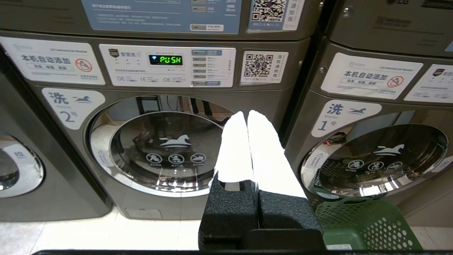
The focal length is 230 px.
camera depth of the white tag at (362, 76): 53 cm
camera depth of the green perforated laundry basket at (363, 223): 115 cm
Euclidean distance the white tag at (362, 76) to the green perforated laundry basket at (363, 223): 94 cm
